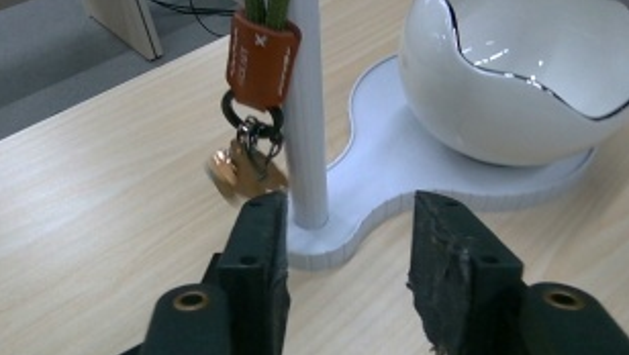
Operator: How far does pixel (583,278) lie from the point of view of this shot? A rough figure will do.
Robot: approx. 238 mm
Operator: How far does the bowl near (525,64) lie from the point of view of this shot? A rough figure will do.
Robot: approx. 304 mm
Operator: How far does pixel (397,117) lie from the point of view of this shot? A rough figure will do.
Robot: approx. 321 mm
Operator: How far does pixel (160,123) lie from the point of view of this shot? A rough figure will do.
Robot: approx. 357 mm
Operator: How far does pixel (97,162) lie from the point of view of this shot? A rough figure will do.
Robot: approx. 329 mm
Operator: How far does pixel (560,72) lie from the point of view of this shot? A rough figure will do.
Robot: approx. 296 mm
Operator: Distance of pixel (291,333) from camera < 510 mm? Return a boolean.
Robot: true
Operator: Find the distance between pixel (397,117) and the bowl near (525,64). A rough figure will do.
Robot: approx. 93 mm
